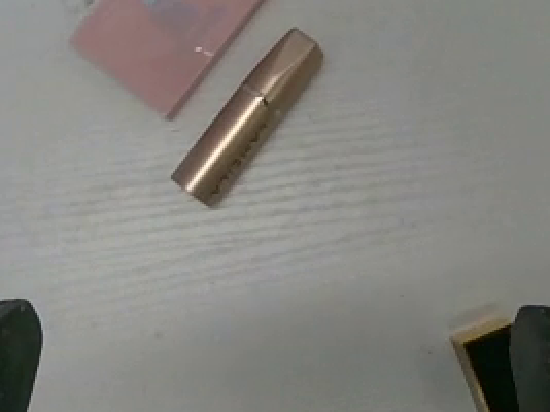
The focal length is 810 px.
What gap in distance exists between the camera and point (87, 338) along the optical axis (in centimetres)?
33.6

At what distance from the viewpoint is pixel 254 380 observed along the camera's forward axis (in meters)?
0.333

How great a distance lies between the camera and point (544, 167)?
1.098ft

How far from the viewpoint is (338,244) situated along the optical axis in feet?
1.100

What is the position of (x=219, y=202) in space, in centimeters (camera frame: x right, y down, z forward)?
(-2.2, -0.1, 33.1)

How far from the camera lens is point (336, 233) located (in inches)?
13.22

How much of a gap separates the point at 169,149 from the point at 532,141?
0.499 ft

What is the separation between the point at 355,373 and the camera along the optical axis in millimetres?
332

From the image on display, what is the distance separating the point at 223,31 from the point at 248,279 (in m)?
0.102

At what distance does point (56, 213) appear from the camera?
34.0cm

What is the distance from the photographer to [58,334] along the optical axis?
1.105ft

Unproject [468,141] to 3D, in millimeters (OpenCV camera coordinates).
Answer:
(81, -27, 336)

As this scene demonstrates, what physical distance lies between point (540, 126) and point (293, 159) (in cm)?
10.5

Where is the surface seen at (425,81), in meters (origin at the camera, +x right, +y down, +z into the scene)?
(0.064, -0.052, 0.339)

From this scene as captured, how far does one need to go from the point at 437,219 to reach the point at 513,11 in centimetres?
9.4

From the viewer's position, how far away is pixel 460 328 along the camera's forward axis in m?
0.332

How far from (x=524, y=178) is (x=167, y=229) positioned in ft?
0.494

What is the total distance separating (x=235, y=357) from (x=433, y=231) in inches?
3.84
